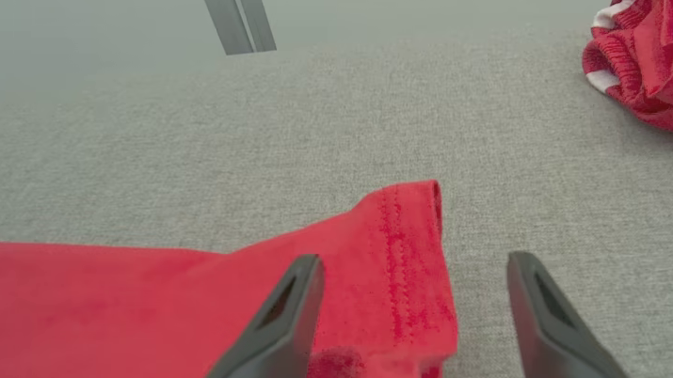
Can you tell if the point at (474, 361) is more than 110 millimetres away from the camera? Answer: Yes.
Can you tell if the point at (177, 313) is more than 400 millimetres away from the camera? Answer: No.
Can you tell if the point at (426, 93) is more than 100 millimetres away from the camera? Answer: Yes.
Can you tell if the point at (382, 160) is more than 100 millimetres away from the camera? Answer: Yes.
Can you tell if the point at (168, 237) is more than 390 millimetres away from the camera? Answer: No.
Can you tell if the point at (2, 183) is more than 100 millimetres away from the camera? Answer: Yes.
